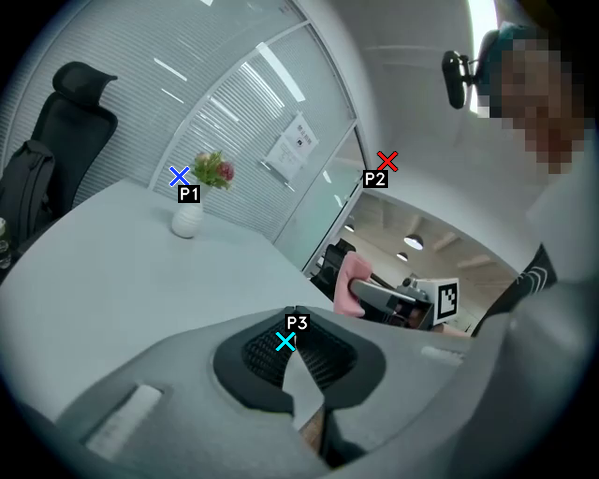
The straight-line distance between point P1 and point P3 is 97.3 cm.
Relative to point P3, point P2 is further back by 210.0 cm.
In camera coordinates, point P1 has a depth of 63.4 cm.
